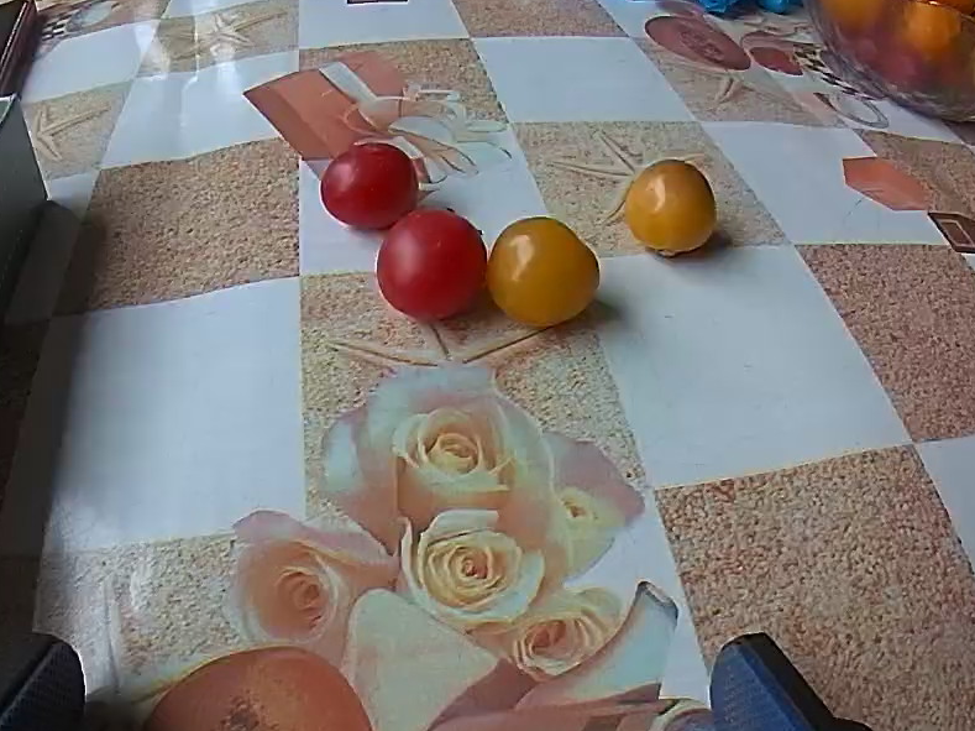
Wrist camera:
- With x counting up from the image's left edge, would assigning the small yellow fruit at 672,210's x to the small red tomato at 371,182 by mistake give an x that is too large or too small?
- too large
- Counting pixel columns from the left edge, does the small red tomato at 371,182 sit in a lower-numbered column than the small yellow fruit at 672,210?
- yes
